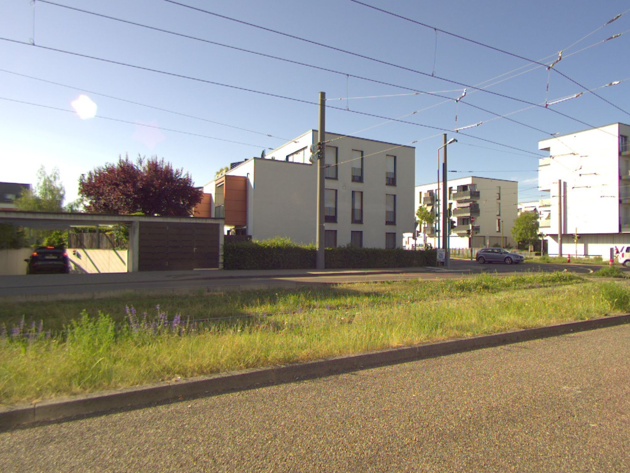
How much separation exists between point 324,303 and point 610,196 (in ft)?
185

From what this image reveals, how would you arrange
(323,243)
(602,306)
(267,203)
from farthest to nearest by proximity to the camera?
(323,243) → (267,203) → (602,306)

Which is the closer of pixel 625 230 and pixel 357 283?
pixel 357 283

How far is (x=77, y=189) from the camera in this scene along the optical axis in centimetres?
3115

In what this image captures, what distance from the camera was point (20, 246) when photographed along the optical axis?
1193 inches

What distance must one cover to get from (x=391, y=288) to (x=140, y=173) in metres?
21.0

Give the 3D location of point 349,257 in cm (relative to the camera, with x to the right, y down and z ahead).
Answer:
(212, 124, 2594)

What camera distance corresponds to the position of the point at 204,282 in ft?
48.1

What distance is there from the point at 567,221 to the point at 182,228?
54611mm

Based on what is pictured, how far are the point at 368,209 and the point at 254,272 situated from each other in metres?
13.9

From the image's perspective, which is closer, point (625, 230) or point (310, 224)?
point (310, 224)

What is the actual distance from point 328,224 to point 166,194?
10.9 metres

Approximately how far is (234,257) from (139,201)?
823 cm

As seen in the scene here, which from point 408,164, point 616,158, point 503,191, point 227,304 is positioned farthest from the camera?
point 503,191

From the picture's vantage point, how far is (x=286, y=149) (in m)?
32.9

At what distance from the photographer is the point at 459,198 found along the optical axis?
75.9 m

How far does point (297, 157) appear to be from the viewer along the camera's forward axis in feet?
103

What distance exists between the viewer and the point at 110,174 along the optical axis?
27.6 m

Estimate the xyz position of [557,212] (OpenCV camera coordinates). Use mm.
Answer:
(33800, -3282, 57711)

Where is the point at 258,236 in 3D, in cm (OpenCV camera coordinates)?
(-358, -4, 2713)

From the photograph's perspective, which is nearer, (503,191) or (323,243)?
(323,243)

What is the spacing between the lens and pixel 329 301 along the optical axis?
1011cm

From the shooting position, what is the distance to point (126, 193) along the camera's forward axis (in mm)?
26666
